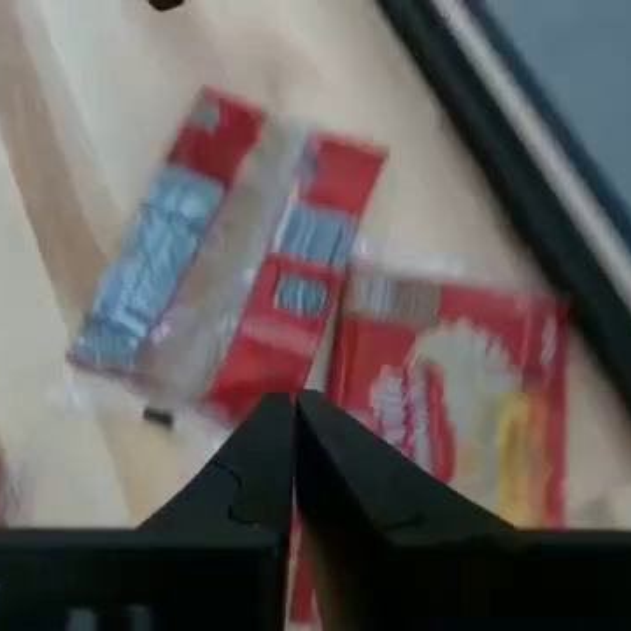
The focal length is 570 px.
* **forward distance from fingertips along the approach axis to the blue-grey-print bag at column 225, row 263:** 181 mm
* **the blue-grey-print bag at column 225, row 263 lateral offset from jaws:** 16 mm left
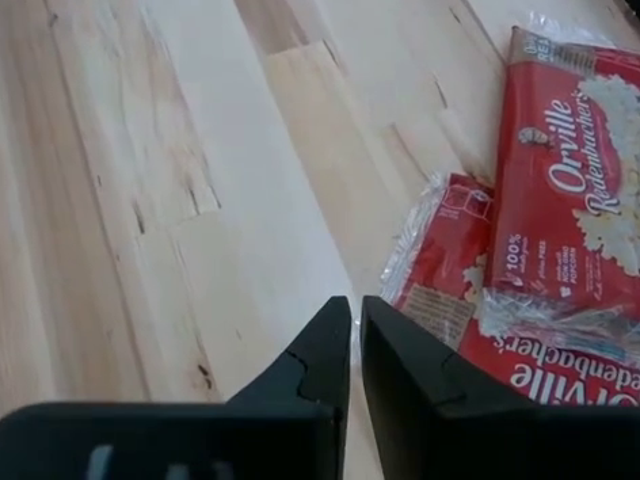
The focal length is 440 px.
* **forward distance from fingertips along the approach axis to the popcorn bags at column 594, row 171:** 108 mm
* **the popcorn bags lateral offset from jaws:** 123 mm right
